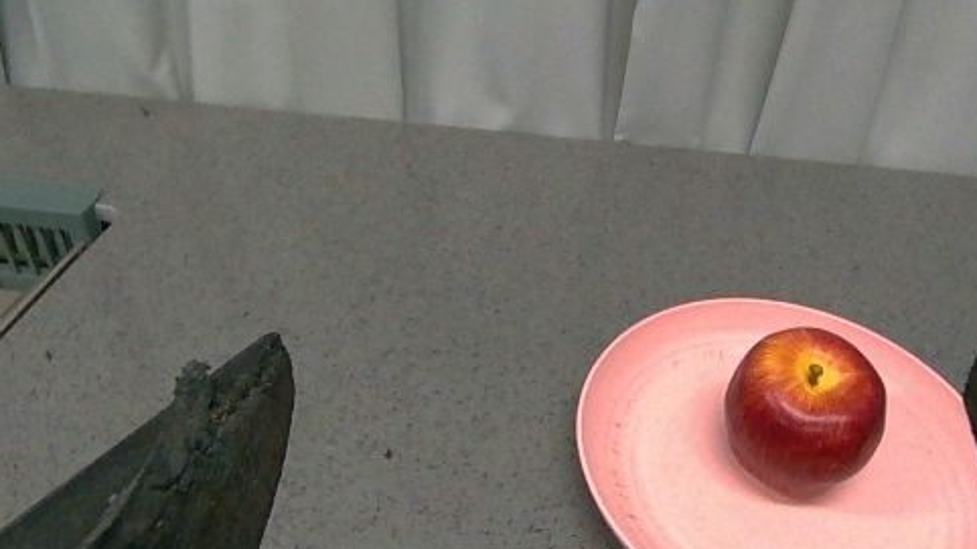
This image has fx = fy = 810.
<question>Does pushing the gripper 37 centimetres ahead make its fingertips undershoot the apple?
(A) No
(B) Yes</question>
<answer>A</answer>
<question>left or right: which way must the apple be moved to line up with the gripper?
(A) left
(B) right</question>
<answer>A</answer>
